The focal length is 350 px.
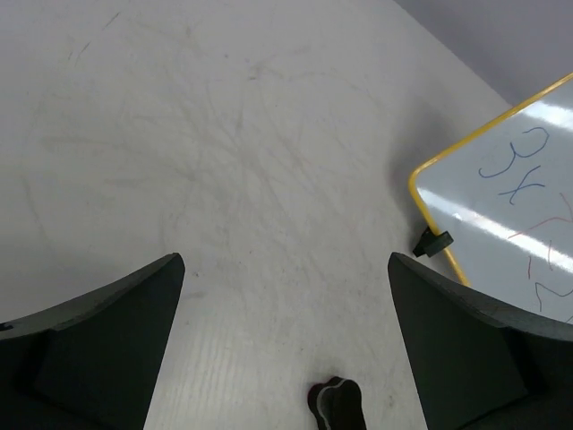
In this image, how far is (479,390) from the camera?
80 mm

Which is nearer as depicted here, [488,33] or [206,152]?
[206,152]

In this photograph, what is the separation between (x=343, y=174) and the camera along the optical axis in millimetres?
349

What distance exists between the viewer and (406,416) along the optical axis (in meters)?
0.32

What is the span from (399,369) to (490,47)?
507mm

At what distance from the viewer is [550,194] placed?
363mm

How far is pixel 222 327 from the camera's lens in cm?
25.0

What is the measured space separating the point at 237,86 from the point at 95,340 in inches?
10.42

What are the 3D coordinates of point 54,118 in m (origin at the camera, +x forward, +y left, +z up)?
(0.224, 0.151, 0.066)

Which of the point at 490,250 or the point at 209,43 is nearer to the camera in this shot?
the point at 209,43

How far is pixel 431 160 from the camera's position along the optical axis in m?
0.36

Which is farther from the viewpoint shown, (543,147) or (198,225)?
(543,147)

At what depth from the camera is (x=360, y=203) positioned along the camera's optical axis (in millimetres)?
352

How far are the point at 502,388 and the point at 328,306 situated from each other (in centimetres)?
23.4

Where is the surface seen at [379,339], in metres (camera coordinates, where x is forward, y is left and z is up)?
(0.324, -0.083, -0.109)

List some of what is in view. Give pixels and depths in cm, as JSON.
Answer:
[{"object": "whiteboard", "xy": [509, 206], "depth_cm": 36.5}, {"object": "block", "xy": [338, 405], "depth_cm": 26.0}]

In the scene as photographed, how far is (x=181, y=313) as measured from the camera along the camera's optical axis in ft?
0.78

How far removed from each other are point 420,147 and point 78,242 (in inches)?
14.78
